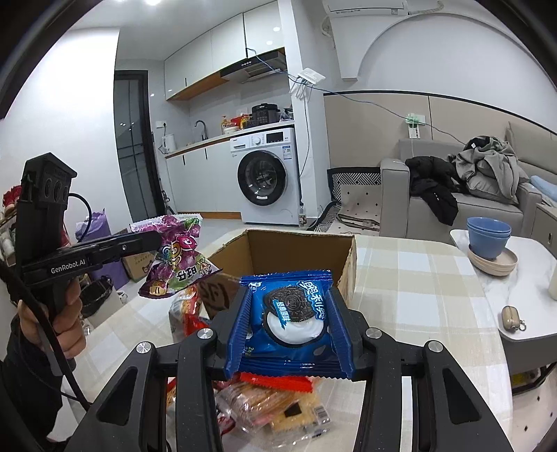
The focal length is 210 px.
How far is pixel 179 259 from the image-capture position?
6.58 inches

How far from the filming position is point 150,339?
298 mm

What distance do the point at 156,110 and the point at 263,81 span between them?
1.582 metres

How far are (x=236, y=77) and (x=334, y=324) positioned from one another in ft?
9.074

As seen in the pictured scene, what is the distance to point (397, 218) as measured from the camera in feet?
4.677

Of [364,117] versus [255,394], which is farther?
[364,117]

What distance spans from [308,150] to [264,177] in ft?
1.757

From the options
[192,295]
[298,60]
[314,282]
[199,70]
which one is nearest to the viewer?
[314,282]

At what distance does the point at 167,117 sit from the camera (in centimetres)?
235.8

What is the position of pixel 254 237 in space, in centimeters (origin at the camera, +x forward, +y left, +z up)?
(40.5, 6.4, 0.6)

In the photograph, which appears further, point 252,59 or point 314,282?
point 252,59

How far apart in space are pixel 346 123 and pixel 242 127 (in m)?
1.121

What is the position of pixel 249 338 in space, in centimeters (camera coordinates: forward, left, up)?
(9.7, 1.9, -4.9)

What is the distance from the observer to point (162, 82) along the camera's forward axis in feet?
6.837

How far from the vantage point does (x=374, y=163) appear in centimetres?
198.3

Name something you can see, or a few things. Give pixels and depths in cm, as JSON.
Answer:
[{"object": "blue cookie packet", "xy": [292, 313], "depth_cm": 10.0}]

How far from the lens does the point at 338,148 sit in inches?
81.91

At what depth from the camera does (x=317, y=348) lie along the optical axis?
0.093 metres
